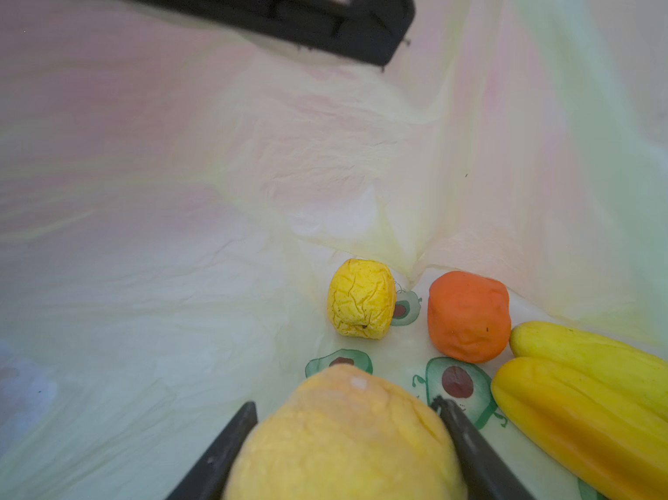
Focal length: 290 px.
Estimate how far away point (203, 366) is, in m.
0.259
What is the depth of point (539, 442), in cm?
20.2
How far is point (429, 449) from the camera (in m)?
0.070
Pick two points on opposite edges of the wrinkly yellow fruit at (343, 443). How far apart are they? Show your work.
Actual size ≈ 5.1 cm
Edge pixels: (244, 443), (451, 443)
Apparent size = 451 − 244 = 207 px
